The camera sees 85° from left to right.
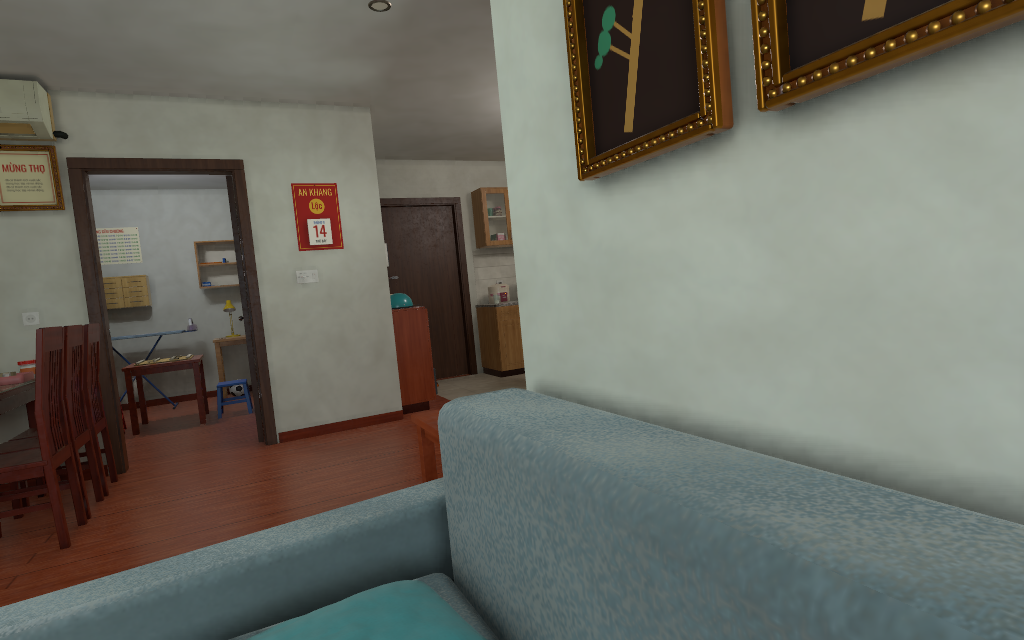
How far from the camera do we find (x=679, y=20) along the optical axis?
762 millimetres

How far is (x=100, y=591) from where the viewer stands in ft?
3.30

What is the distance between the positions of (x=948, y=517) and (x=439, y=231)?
6.42 metres

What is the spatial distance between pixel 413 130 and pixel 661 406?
16.141 feet

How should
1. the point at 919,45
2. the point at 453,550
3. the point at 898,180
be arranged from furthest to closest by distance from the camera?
1. the point at 453,550
2. the point at 898,180
3. the point at 919,45

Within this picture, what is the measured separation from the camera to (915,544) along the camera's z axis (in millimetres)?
427

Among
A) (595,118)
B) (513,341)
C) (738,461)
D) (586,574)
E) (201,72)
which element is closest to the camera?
(738,461)

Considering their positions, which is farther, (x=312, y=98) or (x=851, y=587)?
(x=312, y=98)

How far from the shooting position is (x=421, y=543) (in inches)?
47.67

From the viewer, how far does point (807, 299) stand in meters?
0.65

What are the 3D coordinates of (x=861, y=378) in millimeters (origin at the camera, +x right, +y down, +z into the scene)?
(380, 64, 606)

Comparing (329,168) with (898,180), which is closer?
(898,180)

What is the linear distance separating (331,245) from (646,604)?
422.7 centimetres

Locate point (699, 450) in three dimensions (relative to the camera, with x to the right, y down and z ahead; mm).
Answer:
(234, 163, 695)

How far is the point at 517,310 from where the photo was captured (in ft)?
20.88

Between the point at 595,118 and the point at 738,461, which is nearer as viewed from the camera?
the point at 738,461

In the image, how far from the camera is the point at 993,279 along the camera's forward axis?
0.49 m

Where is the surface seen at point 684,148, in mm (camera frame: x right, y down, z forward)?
(248, -246, 799)

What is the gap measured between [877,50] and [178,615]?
4.364 ft

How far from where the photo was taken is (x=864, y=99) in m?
0.57

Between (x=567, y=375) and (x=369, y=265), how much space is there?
3657 millimetres

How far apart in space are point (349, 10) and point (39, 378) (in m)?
2.37

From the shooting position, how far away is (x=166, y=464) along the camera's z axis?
3948 mm
